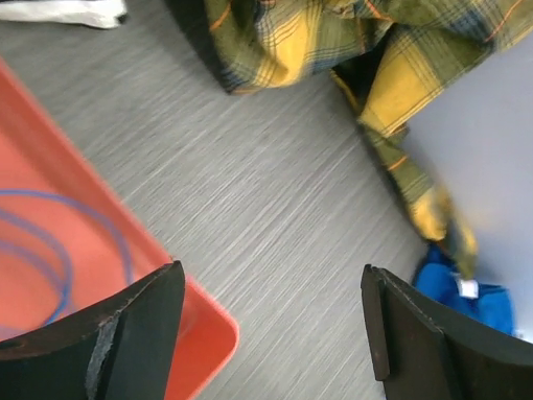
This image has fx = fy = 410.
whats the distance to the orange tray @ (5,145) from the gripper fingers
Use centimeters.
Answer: 16.9 centimeters
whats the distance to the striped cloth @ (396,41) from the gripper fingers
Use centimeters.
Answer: 21.1 centimeters
